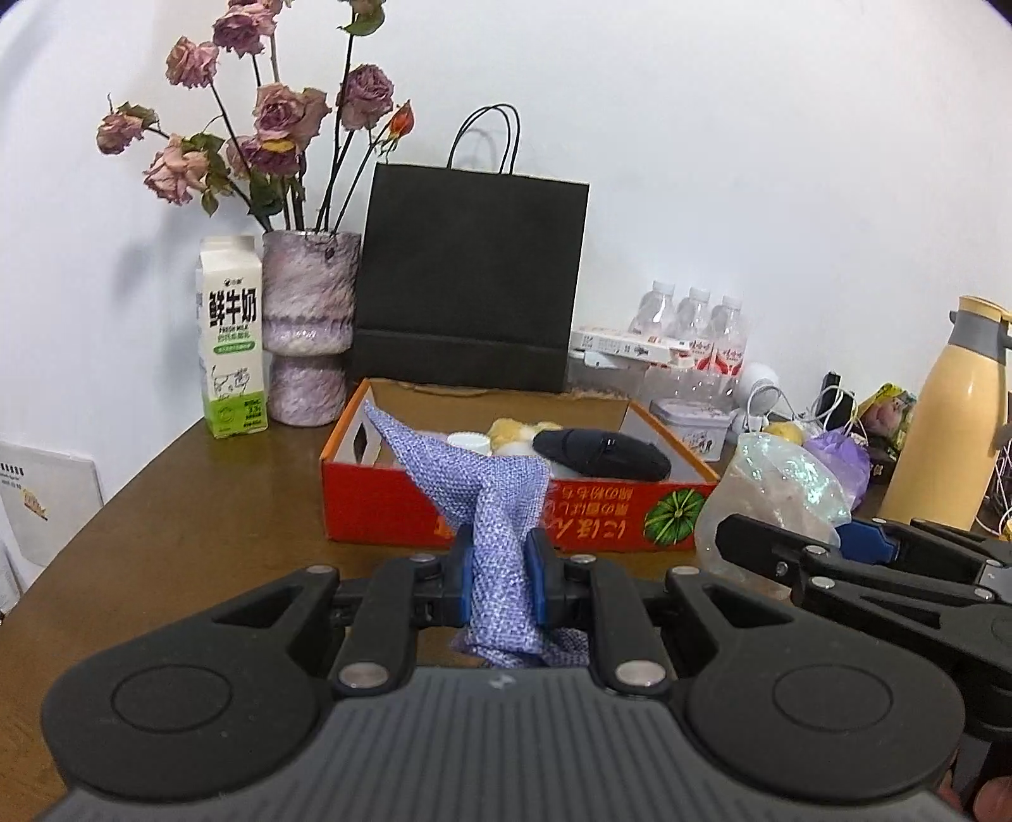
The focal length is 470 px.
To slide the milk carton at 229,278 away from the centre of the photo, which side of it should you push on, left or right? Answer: right
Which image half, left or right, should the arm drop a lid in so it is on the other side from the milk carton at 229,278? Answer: right
